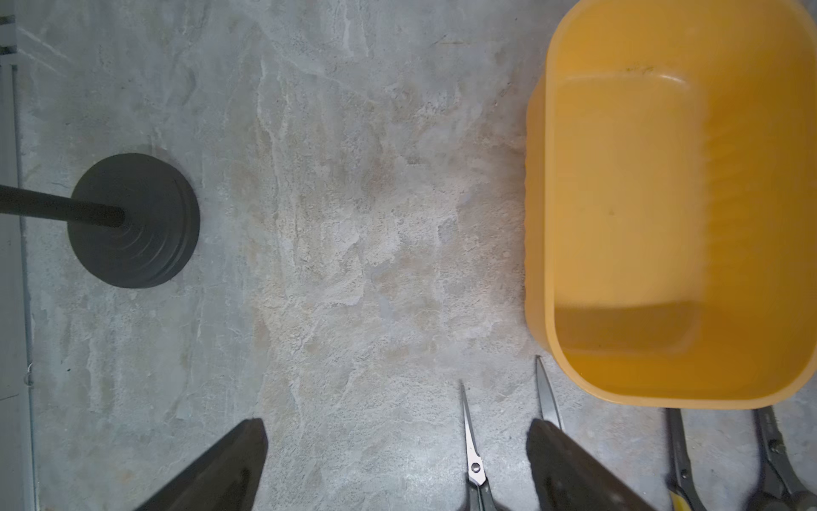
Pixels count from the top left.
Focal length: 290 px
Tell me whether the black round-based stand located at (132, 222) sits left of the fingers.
Yes
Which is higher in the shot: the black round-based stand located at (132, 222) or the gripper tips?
The black round-based stand located at (132, 222)
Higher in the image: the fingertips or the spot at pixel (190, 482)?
The fingertips
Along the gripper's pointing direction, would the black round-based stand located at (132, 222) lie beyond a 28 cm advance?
No
